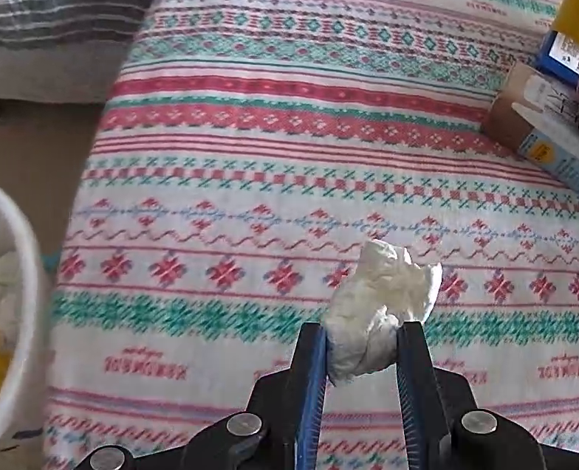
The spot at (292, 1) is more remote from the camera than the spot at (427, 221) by 3 inches.
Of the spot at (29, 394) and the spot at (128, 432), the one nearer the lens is the spot at (128, 432).
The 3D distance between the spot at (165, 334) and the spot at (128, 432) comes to 2 inches.
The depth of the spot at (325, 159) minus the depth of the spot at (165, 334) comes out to 2 inches.
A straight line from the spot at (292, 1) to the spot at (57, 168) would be 18 inches long.
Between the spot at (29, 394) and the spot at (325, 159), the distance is 9 inches.
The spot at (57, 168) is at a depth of 24 inches.
